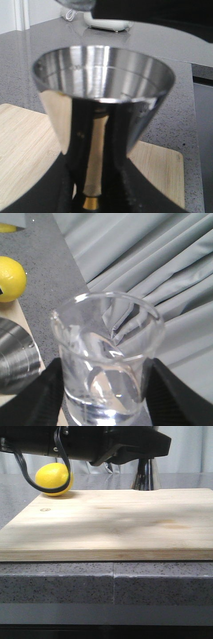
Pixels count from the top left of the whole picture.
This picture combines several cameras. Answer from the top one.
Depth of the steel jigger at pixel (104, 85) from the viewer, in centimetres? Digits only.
12
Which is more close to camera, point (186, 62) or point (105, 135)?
point (105, 135)
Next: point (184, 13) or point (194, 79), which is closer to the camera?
point (184, 13)
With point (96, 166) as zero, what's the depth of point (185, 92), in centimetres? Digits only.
43
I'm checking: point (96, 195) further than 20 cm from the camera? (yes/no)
No
